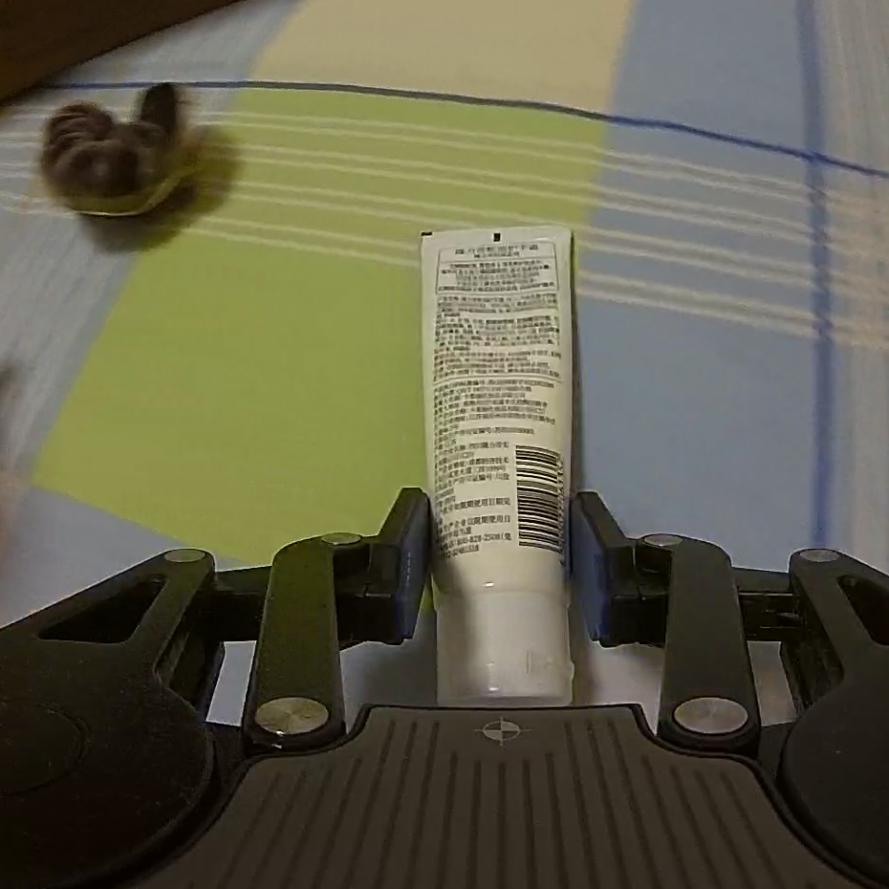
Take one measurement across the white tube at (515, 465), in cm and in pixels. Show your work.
Physical span: about 3.2 cm
Edge pixels: (425, 466), (572, 465)
Apparent span = sqrt((572 - 425)^2 + (466 - 465)^2) = 147 px
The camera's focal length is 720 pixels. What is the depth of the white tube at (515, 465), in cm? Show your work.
Distance from the camera = focal length * physical span / apparent span = 720 * 3.2 / 147 = 15.7 cm
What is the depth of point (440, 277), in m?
0.20
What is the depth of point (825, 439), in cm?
18.4
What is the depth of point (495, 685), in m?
0.12
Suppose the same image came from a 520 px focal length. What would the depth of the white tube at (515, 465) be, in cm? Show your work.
Distance from the camera = focal length * physical span / apparent span = 520 * 3.2 / 147 = 11.3 cm
